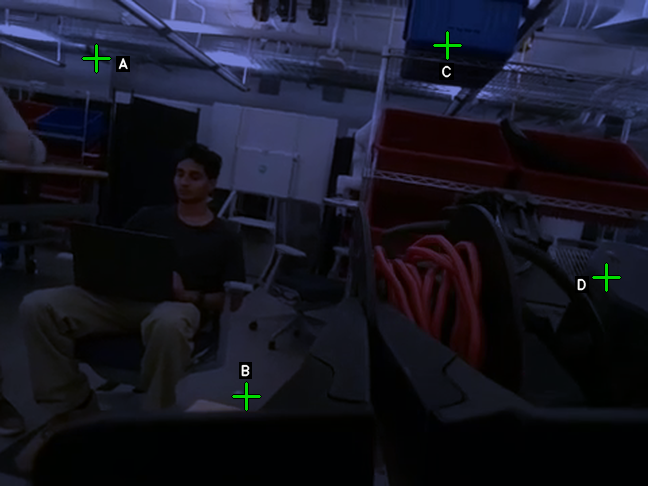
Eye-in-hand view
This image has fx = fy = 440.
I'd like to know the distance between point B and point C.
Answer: 1.89 m
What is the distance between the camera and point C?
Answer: 1.60 m
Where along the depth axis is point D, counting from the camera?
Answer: 0.22 m
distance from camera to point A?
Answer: 5.30 m
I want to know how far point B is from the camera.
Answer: 2.29 m
